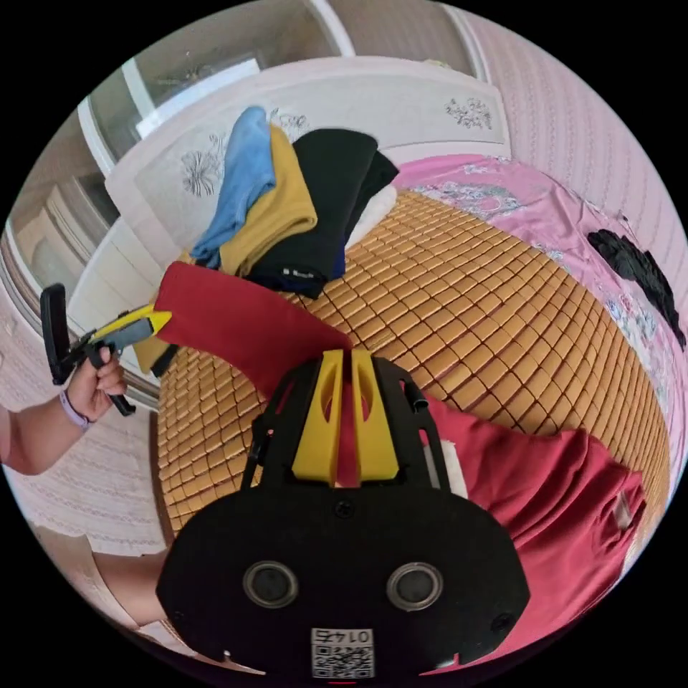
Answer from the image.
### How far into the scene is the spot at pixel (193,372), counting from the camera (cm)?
Roughly 38.5 cm

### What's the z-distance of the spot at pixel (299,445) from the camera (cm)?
Roughly 6.7 cm

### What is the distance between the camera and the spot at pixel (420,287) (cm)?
Roughly 31.1 cm

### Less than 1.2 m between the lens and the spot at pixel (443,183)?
Yes

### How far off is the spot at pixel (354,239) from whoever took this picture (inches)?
Roughly 16.0 in

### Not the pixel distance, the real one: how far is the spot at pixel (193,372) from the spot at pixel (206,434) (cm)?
Roughly 16.4 cm

